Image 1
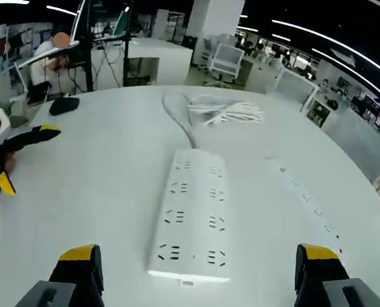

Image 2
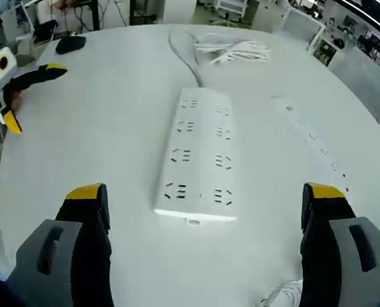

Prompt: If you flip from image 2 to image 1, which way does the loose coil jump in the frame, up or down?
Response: down

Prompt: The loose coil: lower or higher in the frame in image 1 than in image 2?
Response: lower

